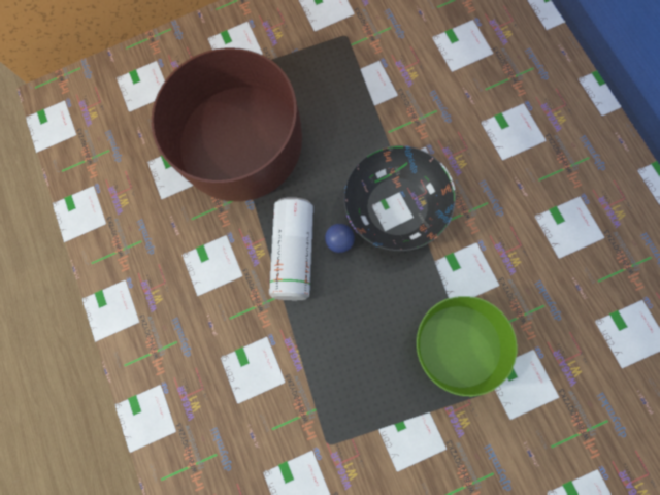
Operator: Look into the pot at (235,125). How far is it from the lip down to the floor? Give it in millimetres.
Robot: Approx. 89 mm
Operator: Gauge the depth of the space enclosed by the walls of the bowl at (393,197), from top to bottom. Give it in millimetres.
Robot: Approx. 41 mm
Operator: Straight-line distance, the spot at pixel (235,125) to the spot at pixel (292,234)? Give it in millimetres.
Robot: Approx. 216 mm
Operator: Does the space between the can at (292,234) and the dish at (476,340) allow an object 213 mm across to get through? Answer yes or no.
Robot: No
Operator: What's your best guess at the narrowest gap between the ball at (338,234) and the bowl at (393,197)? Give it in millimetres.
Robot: Approx. 9 mm
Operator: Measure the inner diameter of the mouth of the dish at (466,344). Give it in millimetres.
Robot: Approx. 119 mm
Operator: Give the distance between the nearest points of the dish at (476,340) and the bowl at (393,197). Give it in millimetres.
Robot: Approx. 75 mm
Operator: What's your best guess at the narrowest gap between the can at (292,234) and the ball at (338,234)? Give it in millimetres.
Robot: Approx. 19 mm
